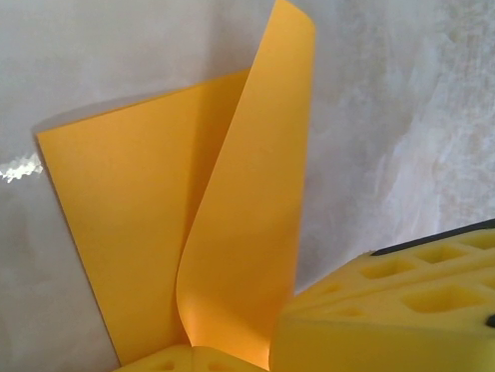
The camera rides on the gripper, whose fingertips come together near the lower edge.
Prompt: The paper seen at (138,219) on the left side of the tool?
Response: yes

